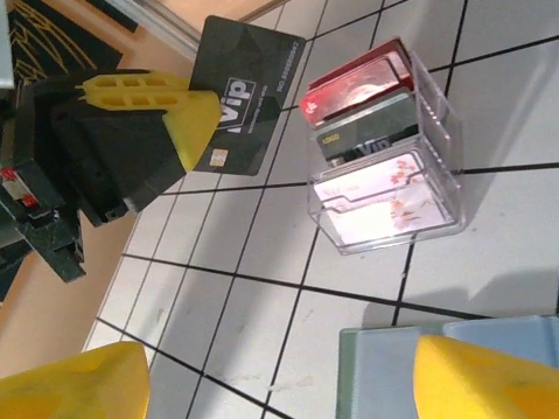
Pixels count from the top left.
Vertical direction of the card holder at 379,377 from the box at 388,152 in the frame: down
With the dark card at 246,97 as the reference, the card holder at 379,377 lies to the right in the picture.
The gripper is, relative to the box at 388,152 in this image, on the left.
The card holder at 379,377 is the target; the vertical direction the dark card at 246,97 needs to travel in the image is down.
